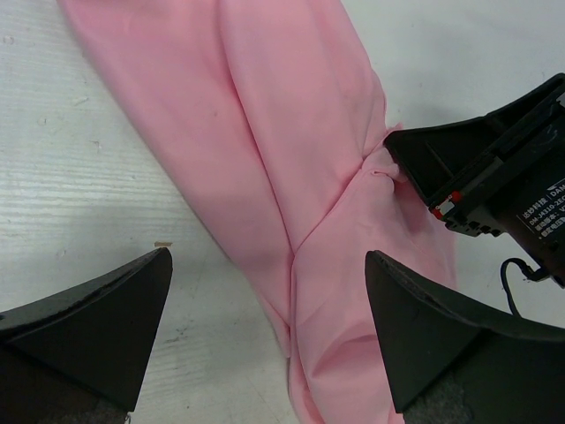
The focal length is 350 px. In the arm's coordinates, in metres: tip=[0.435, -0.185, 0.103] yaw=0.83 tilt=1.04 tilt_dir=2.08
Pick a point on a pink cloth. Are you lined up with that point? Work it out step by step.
Pink cloth: pixel (253, 97)
Where the gripper would land if lowered vertically: (213, 250)
Gap right in the image ≈ 0.019 m
Gap up in the image ≈ 0.098 m
Image right, in the arm's axes = (cos(yaw), sin(yaw)) = (cos(0.83), sin(0.83)) = (0.675, 0.738)
Image up, in the arm's axes = (-sin(yaw), cos(yaw)) = (-0.738, 0.675)
Move = gap right × image right + gap up × image up = 0.019 × (0.675, 0.738) + 0.098 × (-0.738, 0.675) = (-0.059, 0.080) m
New position = tip + move = (0.435, -0.185) + (-0.059, 0.080) = (0.376, -0.105) m
Distance to move = √((-0.059)² + 0.080²) = 0.099 m
Lined up (within 0.02 m)? 0.099 ≥ 0.02, so no
